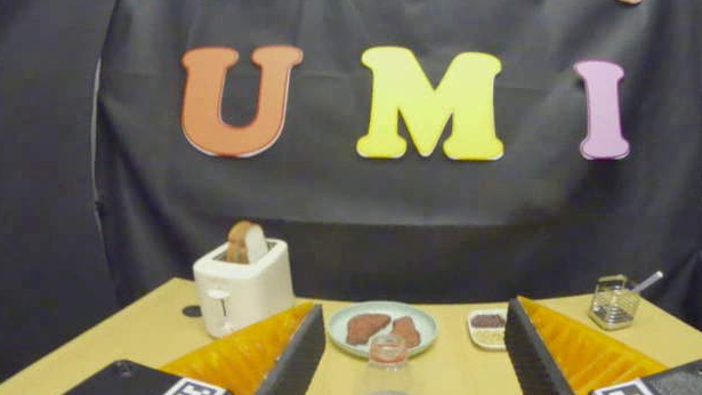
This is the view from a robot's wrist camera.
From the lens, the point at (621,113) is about 75.0 centimetres away.
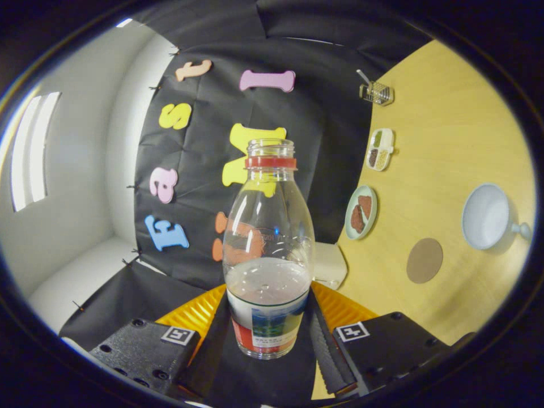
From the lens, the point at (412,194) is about 31.5 centimetres away.
